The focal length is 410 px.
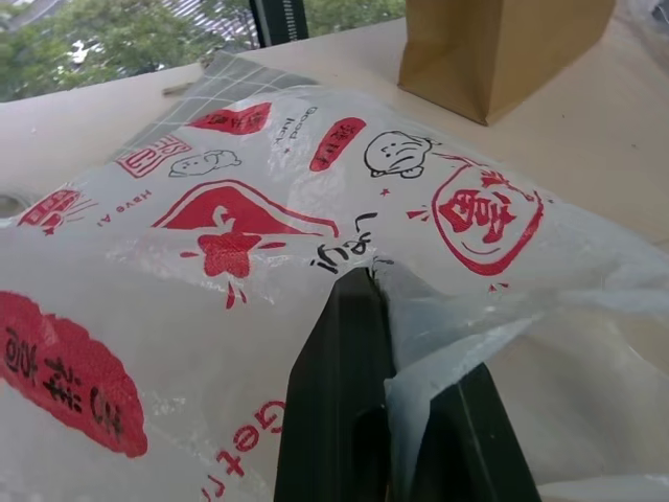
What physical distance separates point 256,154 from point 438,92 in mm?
253

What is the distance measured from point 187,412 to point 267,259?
4.6cm

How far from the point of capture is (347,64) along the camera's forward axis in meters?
0.44

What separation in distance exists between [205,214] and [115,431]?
0.244ft

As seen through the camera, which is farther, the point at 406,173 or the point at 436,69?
the point at 436,69

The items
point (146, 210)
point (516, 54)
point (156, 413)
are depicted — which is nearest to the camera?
point (156, 413)

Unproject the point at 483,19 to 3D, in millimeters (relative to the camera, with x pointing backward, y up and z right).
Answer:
(-284, 163, 104)

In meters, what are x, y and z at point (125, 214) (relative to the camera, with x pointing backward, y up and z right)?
(-0.151, 0.014, -0.077)

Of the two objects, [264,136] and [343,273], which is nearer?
[343,273]

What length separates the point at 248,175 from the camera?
15.7 cm

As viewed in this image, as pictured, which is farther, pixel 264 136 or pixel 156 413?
pixel 264 136

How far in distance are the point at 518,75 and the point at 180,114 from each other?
30.7 centimetres

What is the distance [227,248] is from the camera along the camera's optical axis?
0.13 meters

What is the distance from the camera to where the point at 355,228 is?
13.2 centimetres

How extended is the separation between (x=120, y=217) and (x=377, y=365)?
126 millimetres

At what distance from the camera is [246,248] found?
126 millimetres

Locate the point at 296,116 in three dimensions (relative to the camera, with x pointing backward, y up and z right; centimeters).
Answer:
(-16.4, 5.4, -1.5)

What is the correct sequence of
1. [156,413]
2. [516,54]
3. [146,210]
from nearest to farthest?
[156,413]
[146,210]
[516,54]

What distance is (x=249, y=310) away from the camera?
4.51 inches

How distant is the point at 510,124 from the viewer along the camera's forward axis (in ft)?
1.11

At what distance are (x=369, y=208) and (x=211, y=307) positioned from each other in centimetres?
5.9

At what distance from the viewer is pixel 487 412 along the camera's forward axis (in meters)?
0.06

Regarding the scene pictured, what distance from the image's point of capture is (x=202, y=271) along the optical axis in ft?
0.40
